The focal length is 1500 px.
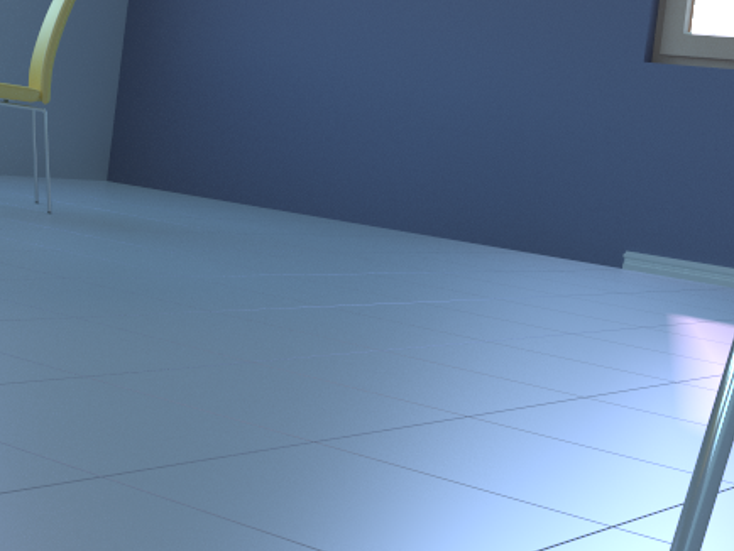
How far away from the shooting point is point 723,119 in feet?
16.3

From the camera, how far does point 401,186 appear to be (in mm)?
5707

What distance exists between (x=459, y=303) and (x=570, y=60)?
2.05 m

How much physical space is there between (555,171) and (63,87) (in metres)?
2.22

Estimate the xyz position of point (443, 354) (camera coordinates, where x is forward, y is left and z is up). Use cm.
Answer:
(265, -13, -14)

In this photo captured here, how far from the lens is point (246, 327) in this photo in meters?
2.67

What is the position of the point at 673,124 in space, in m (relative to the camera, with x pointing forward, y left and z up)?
(5.08, -1.03, 0.51)

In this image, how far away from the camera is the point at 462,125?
555 centimetres

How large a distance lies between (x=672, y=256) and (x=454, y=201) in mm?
878

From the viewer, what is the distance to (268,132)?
6.08 m

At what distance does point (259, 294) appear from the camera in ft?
10.4

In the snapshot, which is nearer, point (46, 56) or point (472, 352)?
point (472, 352)

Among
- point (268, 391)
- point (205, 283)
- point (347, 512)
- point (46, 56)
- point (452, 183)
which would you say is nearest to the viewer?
point (347, 512)

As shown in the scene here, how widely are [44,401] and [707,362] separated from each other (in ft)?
5.16

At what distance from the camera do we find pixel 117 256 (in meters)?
3.57

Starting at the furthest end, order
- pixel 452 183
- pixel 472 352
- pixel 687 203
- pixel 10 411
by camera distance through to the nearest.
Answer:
1. pixel 452 183
2. pixel 687 203
3. pixel 472 352
4. pixel 10 411

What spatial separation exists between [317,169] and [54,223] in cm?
188

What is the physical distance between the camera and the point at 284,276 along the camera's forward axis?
3.59 m

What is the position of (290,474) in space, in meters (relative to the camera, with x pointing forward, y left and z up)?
(1.62, 0.08, -0.21)

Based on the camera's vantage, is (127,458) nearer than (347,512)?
No

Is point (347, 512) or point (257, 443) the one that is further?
point (257, 443)

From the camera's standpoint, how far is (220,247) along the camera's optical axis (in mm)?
4121

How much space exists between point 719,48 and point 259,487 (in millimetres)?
3836
